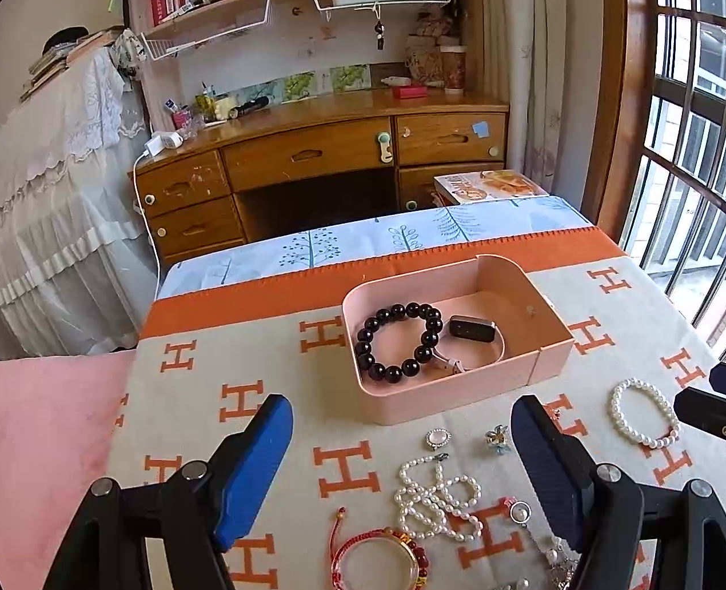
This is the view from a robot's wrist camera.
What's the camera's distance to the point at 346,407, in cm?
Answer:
29.1 centimeters.
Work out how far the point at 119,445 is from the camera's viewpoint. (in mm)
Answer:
278 millimeters.
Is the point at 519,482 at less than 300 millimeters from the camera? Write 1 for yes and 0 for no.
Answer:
1
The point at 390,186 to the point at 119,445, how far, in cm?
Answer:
107.8 centimeters.
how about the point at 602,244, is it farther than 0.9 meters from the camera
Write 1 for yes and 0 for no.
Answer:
0
